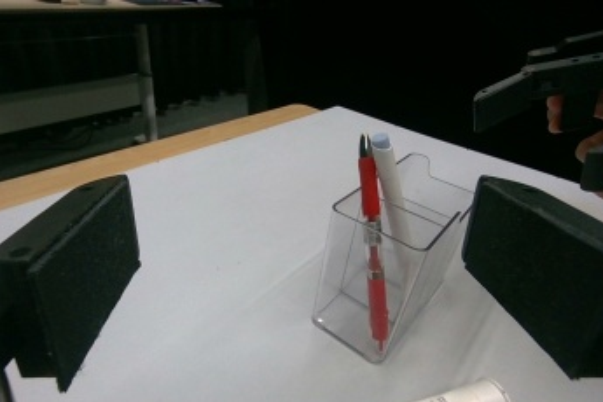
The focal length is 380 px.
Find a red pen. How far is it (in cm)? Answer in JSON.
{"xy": [366, 161], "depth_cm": 24.7}
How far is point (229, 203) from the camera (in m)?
0.420
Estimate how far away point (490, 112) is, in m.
0.246
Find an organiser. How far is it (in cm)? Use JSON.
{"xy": [418, 259], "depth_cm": 20.7}
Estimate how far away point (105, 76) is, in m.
2.018
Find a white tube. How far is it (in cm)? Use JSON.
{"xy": [478, 401], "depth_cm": 21.7}
